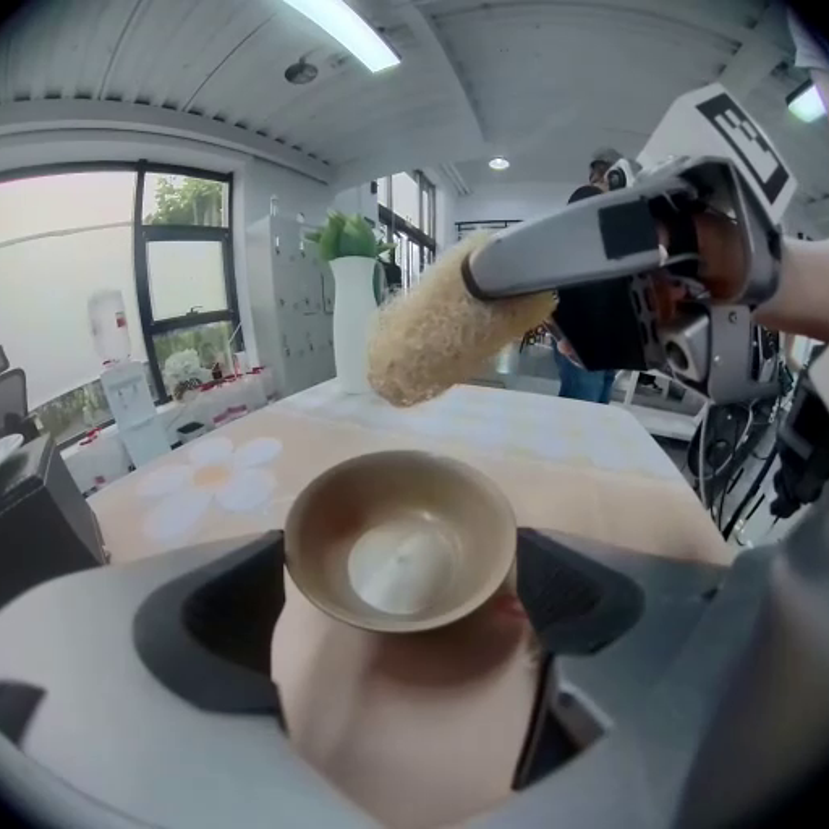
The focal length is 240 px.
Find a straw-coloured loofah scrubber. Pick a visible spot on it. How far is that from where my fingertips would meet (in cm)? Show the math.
Where the fingertips would meet: pixel (425, 524), depth: about 11.0 cm
Straw-coloured loofah scrubber: pixel (436, 335), depth: about 9.7 cm
Ahead = object depth - fingertip depth = 9.7 - 11.0 = -1.3 cm
Right of the fingertips: about 0.3 cm
Down from the fingertips: about -8.5 cm
Distance = sqrt(ahead^2 + right^2 + down^2) = sqrt((-1.3)^2 + 0.3^2 + (-8.5)^2) = 8.6 cm
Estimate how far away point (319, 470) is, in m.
0.23
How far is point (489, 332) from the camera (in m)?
0.10
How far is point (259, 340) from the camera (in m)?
2.15
